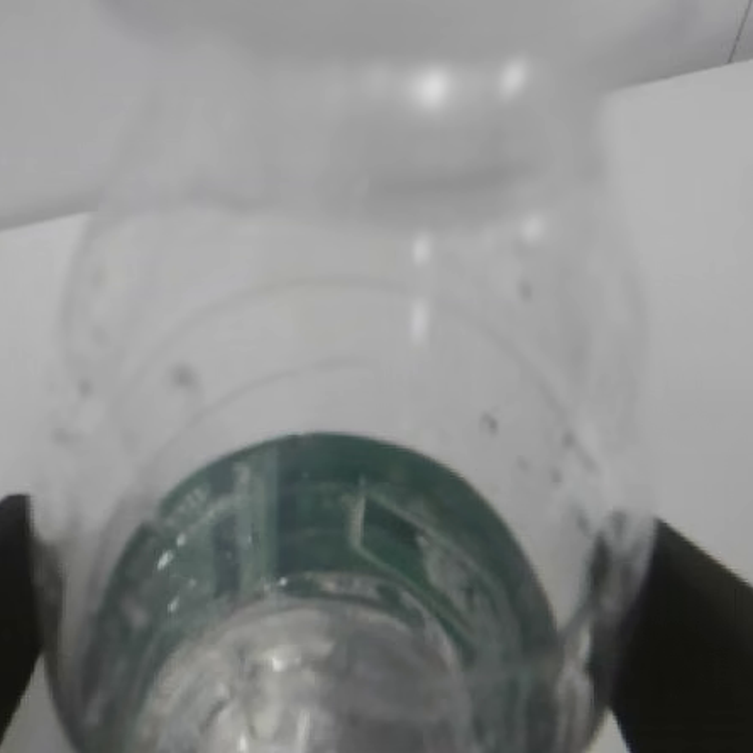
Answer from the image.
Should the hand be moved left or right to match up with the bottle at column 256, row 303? For the bottle at column 256, row 303, it's left.
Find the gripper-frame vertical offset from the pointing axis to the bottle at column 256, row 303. Move 0.020m down.
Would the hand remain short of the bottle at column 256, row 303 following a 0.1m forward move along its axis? yes
